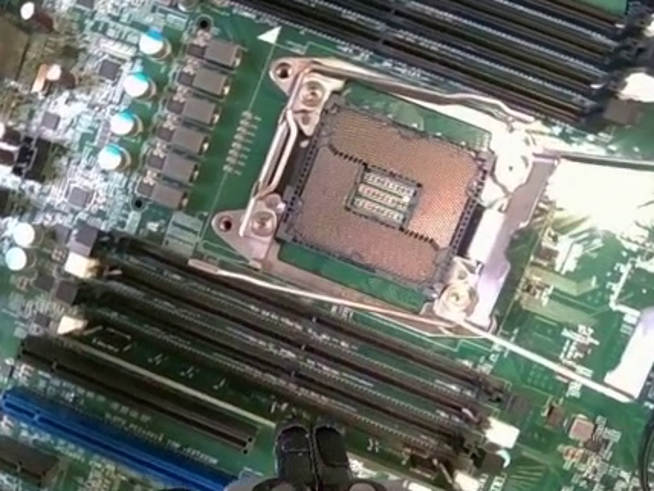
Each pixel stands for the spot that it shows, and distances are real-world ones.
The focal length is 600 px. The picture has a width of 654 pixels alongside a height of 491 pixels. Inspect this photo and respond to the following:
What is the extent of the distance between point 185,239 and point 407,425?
0.326ft

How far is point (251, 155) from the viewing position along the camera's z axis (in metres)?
0.208

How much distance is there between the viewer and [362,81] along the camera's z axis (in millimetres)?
205

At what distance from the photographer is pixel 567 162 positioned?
0.673ft

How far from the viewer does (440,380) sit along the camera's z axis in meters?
0.205

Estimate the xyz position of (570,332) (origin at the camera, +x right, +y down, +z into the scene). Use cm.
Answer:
(8.1, 2.9, 20.9)

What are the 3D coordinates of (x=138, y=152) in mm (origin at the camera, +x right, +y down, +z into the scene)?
(-66, -33, 207)

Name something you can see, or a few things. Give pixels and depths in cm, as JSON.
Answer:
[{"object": "square silver socket", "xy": [381, 195], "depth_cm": 20.7}, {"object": "green motherboard", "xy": [84, 80], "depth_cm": 20.7}]

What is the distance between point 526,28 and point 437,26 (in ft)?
0.093

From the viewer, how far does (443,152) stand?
0.207 metres

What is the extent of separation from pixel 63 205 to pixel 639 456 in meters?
0.212

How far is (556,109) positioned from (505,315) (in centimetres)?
6.9

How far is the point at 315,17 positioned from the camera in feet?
0.673

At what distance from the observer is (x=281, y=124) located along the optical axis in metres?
0.203

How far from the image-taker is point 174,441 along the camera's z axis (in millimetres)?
210
